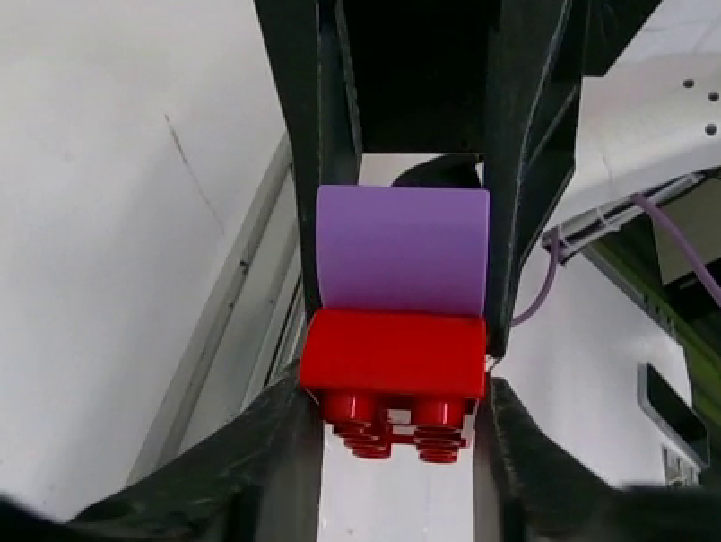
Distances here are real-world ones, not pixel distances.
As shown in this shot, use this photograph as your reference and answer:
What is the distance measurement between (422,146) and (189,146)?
358 millimetres

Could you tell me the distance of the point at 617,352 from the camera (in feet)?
2.729

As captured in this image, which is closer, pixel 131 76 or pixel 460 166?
pixel 460 166

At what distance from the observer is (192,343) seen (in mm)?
454

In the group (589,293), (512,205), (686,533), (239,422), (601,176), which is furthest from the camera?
(589,293)

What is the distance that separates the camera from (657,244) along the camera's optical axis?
3480 millimetres

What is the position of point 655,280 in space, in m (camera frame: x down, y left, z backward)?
(0.045, -1.409, -3.247)

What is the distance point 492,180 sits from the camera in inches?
5.78

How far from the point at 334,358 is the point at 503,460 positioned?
4.4cm

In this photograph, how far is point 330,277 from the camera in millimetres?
132

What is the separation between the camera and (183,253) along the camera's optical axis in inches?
18.97

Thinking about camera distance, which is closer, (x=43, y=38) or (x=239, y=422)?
(x=239, y=422)

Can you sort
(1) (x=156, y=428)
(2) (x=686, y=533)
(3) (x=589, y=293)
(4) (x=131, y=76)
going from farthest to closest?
(3) (x=589, y=293), (4) (x=131, y=76), (1) (x=156, y=428), (2) (x=686, y=533)

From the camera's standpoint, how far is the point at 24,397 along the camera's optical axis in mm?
372

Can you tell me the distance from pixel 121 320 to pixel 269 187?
0.188 meters

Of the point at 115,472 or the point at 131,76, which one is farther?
the point at 131,76

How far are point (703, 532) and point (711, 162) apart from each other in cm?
46.1

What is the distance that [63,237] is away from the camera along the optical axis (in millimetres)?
430

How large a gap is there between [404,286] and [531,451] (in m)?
0.044

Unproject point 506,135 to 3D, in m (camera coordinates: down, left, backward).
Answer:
(-0.028, -0.031, -0.146)

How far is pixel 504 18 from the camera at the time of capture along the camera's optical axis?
0.145m

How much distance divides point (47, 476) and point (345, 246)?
29.6 cm

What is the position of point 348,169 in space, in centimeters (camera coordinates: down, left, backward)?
(-2.5, 0.2, -17.4)
